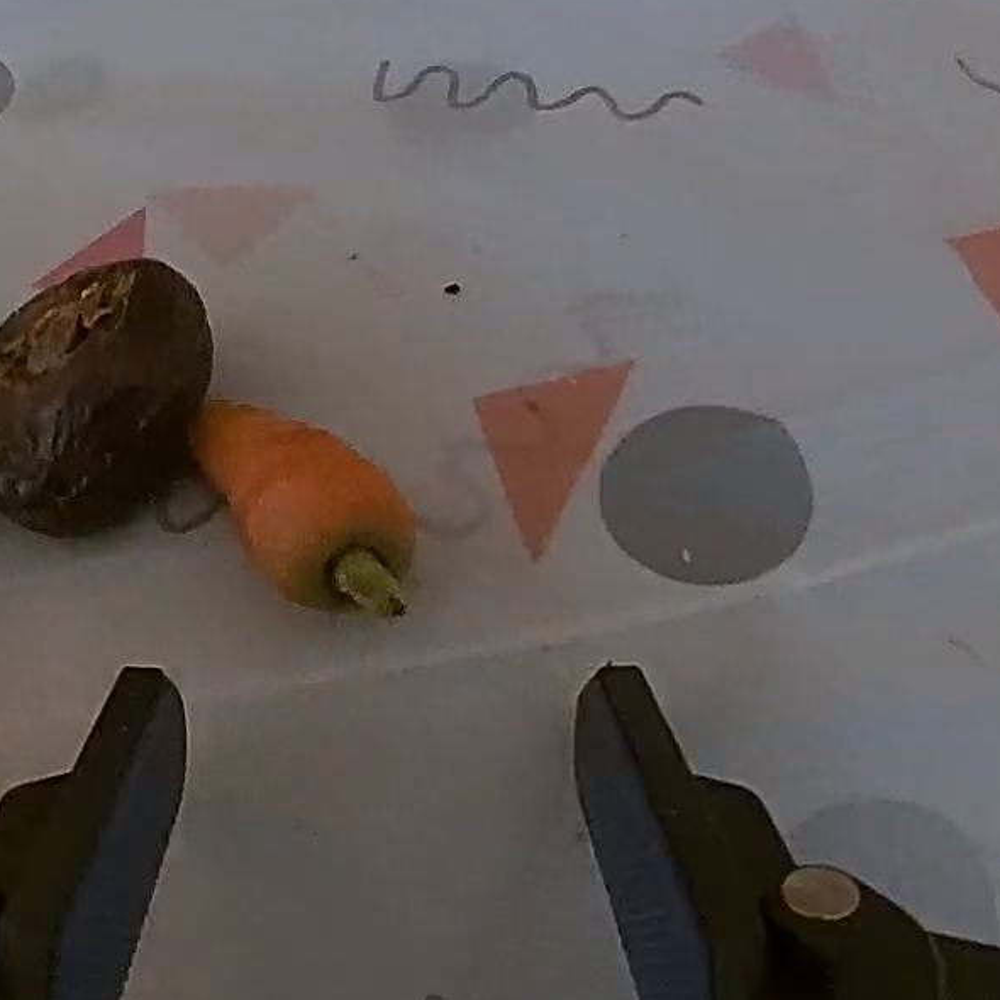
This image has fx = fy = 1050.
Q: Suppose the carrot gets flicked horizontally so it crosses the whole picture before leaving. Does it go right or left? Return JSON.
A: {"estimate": "right"}
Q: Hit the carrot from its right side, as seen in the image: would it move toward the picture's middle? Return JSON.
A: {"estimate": "no"}
